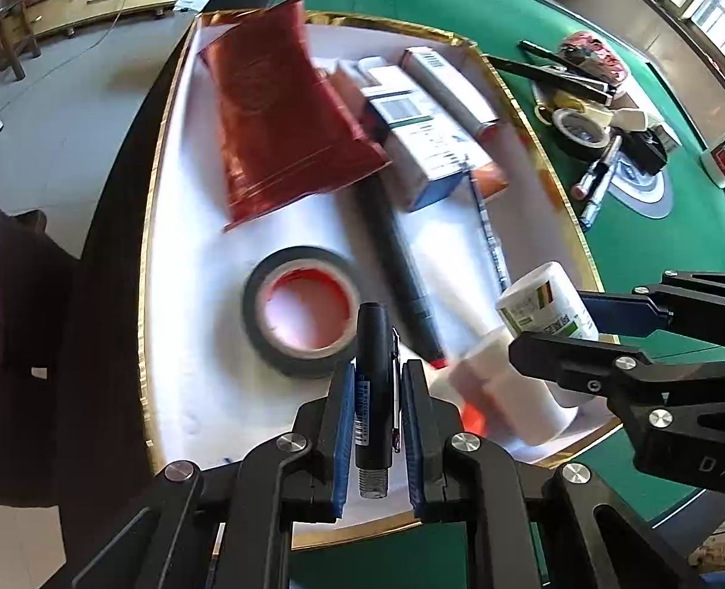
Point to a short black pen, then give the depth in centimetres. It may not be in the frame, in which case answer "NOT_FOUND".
(375,347), 11.9 centimetres
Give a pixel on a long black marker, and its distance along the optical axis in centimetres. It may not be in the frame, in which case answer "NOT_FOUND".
(402,265), 18.4 centimetres
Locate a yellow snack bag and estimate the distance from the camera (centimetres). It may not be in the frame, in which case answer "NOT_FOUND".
NOT_FOUND
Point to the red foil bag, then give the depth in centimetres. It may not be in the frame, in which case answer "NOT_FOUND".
(283,114), 16.8 centimetres
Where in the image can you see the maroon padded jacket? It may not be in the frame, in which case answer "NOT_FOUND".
NOT_FOUND
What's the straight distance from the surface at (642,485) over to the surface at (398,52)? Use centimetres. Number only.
39.1
